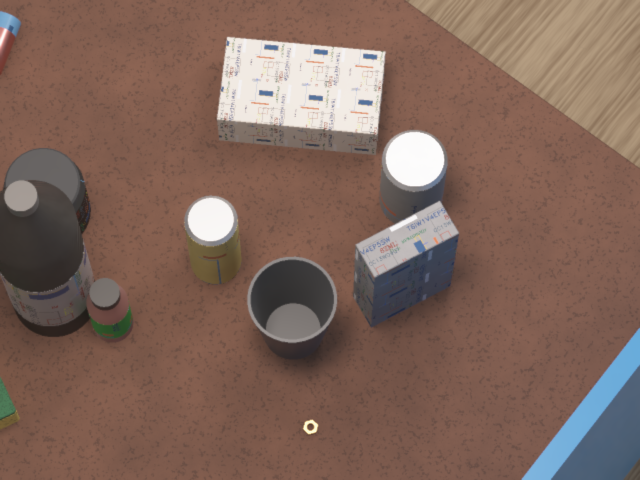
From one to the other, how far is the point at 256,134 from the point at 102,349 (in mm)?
277

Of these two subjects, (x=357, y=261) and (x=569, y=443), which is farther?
(x=357, y=261)

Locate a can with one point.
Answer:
(411,174)

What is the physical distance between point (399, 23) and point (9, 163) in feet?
1.46

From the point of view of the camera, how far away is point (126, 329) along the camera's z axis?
2.52m

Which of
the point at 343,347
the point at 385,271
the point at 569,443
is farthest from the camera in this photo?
the point at 343,347

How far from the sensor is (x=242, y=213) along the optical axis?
258.8cm

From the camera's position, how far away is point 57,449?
2.51m

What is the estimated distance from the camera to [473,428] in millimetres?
2514

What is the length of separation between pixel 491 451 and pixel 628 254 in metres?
0.26

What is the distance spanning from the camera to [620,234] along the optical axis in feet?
8.47

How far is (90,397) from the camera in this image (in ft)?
8.28

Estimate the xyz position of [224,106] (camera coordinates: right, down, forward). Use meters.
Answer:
(-0.099, -0.138, 2.560)

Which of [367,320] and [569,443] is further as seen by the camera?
[367,320]

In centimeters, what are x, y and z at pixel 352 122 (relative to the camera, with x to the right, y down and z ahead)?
(3.4, -12.2, 255.4)

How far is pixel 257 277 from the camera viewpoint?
2.45 metres

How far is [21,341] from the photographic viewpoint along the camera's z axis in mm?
2543

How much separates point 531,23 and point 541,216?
99.5cm
